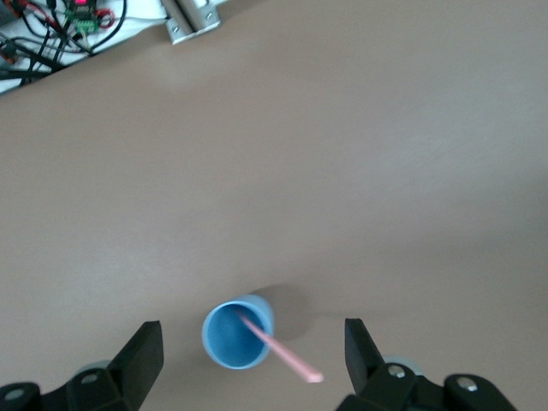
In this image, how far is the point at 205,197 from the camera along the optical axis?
0.510 metres

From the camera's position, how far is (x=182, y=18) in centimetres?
49.9

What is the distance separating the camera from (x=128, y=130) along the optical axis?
20.83 inches

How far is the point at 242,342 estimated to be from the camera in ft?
1.440

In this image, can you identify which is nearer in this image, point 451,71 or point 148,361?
point 148,361

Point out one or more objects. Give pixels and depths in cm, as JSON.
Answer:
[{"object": "chopstick", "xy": [282, 351], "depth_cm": 30.5}, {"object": "cup", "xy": [237, 335], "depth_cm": 44.5}]

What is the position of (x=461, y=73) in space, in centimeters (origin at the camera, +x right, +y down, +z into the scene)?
(27.1, -19.5, 47.9)

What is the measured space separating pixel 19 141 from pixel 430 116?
0.658 metres

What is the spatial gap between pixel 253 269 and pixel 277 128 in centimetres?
21.6

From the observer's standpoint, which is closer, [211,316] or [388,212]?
[211,316]

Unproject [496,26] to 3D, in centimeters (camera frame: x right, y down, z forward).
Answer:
(32.0, -26.2, 47.7)

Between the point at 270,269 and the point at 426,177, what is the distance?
0.865 ft

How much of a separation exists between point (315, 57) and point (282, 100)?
0.082m

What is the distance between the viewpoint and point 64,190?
53.5cm

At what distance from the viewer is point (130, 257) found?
515mm

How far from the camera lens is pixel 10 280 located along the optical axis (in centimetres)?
53.4

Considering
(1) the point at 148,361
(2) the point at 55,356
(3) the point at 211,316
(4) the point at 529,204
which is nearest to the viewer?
(1) the point at 148,361

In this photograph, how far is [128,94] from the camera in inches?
21.00
